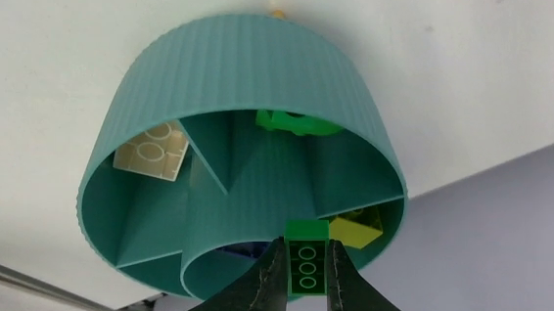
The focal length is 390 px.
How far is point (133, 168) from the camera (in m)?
0.200
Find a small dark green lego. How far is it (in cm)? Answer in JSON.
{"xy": [305, 237], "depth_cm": 13.4}
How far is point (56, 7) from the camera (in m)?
0.182
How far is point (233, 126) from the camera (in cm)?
18.5
